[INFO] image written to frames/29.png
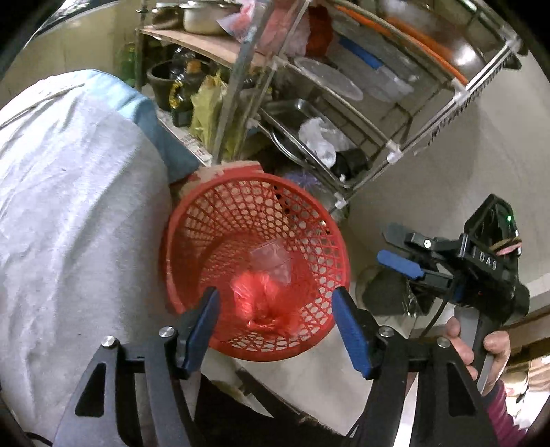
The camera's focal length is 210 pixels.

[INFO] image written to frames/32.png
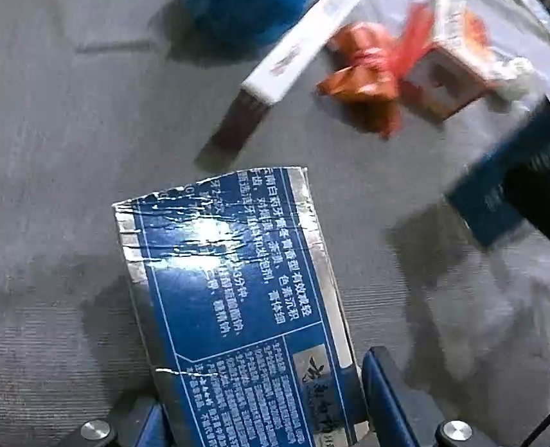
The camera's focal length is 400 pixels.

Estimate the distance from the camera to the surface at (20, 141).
0.144 meters
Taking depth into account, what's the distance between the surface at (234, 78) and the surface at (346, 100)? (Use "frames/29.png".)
0.249 meters
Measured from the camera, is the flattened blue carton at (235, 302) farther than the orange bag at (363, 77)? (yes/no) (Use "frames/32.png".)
No
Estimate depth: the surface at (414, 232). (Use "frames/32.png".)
0.199 meters
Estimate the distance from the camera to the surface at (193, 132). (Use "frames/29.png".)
0.665 meters
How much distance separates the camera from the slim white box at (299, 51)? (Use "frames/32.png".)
0.149 meters
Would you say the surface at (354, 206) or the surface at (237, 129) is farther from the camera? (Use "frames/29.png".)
The surface at (354, 206)
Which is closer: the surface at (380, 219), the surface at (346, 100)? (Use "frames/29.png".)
The surface at (346, 100)
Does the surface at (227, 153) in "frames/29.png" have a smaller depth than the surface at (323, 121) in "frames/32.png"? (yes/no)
No
